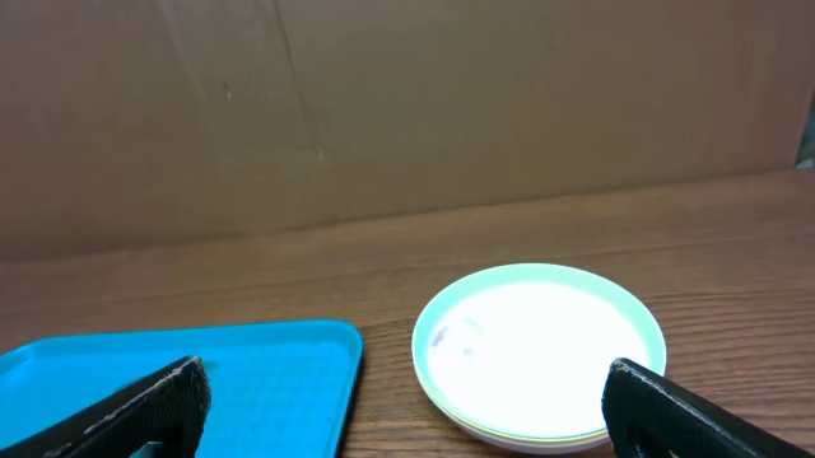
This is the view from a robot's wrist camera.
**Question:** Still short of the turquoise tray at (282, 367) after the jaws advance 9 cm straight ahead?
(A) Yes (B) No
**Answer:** A

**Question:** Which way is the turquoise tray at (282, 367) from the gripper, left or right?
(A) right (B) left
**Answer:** B

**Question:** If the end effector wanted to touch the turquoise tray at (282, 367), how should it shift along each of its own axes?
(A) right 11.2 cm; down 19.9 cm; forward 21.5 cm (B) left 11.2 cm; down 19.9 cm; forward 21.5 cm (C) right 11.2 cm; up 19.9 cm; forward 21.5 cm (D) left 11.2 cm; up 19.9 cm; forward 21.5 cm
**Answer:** B

